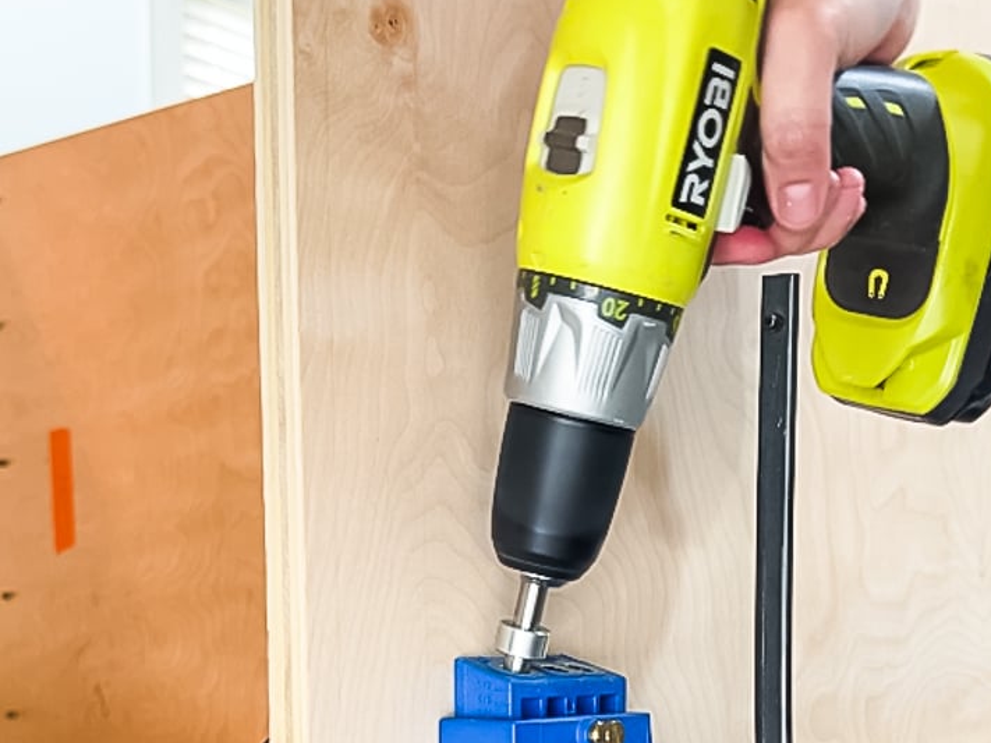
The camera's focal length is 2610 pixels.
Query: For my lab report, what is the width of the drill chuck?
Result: 1.4 inches.
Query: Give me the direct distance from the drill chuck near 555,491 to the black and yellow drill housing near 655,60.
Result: 5.0 inches.
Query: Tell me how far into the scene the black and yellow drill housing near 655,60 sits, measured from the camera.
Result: 28.2 inches.
